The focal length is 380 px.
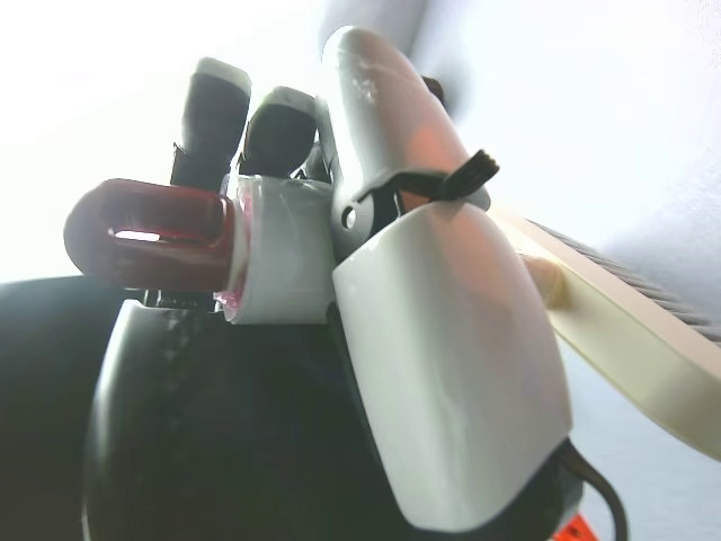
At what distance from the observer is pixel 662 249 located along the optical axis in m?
0.23

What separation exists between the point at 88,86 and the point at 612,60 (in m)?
0.51

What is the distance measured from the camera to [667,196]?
218 millimetres

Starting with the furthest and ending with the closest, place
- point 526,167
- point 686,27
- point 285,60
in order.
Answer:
point 285,60 > point 526,167 > point 686,27

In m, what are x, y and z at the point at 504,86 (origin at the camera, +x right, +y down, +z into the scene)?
(0.114, -0.181, 0.322)

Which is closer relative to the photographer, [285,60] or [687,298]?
[687,298]

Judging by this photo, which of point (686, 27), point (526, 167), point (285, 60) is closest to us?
point (686, 27)

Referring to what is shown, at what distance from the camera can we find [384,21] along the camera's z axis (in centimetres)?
42.6

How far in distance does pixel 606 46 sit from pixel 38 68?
1.753 feet

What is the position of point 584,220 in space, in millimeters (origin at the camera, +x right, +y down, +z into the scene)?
(154, -55, 271)

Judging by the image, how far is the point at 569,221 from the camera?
282 mm

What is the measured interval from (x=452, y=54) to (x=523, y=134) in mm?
138

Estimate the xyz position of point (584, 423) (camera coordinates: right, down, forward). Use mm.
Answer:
(170, 103, 300)

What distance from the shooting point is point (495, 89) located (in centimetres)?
33.1

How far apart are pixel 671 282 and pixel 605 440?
0.436ft

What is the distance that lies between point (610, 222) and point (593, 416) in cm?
14.9

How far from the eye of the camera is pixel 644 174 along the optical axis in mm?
228

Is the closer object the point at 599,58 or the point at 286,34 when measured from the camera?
the point at 599,58

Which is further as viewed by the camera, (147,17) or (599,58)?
(147,17)

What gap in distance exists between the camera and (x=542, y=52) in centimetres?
28.1

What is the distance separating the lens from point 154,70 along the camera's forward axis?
417mm

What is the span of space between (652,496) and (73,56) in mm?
659

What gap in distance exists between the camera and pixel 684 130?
0.20 metres
